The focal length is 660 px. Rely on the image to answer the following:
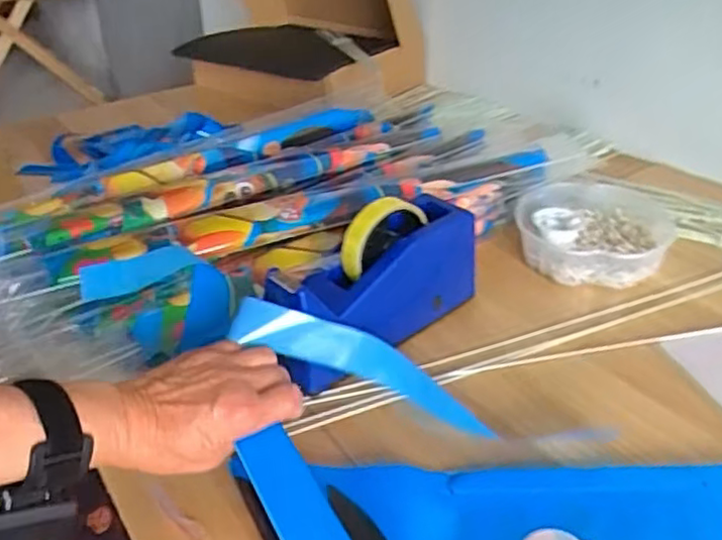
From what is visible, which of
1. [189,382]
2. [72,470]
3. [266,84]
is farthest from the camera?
[266,84]

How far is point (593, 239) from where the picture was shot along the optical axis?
2.274 ft

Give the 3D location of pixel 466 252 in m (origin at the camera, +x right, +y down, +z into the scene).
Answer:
(0.094, -0.016, 0.591)

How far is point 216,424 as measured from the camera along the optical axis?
1.365 ft

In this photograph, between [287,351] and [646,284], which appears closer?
[287,351]

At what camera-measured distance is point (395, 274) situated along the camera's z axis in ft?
1.793

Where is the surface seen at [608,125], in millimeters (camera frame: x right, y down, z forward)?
(681, -398, 1810)

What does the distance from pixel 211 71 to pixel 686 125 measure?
4.496ft

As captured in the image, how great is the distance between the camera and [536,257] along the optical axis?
2.198 ft

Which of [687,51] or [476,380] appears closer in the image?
[476,380]

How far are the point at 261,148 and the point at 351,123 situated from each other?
150 millimetres

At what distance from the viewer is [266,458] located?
432 millimetres

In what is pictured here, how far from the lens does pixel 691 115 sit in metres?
1.869

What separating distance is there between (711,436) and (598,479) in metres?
0.111

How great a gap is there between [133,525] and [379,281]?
0.249 meters

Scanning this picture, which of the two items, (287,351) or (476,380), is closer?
(287,351)

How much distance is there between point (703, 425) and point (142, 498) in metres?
0.417

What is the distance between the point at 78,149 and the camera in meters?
1.054

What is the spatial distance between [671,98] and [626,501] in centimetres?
167.8

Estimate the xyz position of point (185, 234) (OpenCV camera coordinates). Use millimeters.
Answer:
(-154, -31, 582)

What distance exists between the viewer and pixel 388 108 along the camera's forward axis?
3.668 feet

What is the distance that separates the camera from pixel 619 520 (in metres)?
0.432

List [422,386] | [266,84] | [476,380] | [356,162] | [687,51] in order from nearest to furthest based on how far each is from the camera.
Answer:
[422,386], [476,380], [356,162], [266,84], [687,51]
